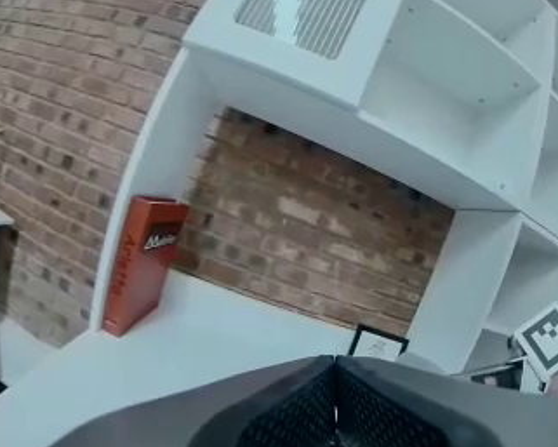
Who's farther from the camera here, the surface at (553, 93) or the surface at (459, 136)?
the surface at (459, 136)
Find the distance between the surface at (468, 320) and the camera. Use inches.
~18.1 inches
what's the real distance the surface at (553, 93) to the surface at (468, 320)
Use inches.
~23.6 inches
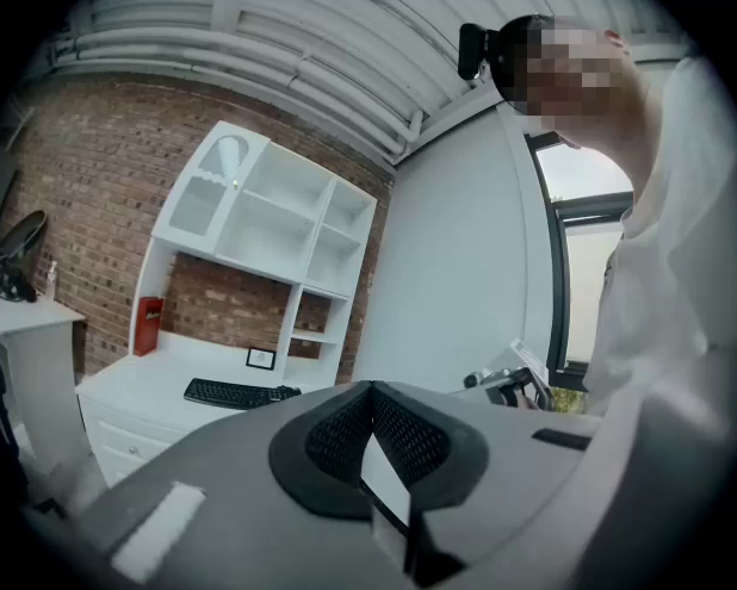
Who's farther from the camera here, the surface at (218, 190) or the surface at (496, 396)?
the surface at (218, 190)
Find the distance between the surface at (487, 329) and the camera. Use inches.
~26.9 inches
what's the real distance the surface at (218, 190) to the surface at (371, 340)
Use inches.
~49.2 inches
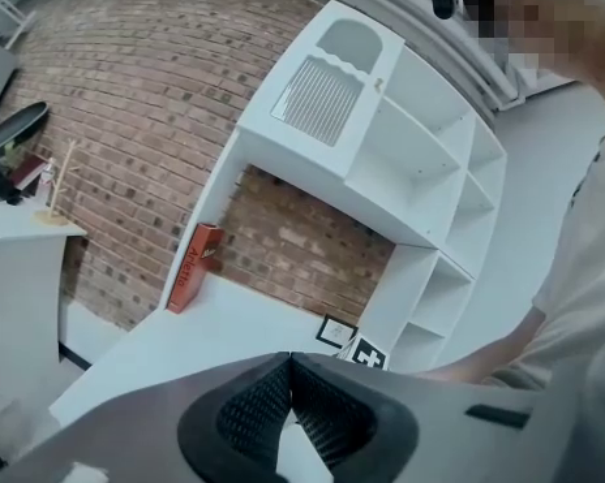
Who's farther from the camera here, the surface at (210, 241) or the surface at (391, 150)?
the surface at (391, 150)
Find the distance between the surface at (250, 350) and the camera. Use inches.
~18.1 inches
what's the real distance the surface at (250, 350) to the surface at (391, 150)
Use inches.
~34.6 inches
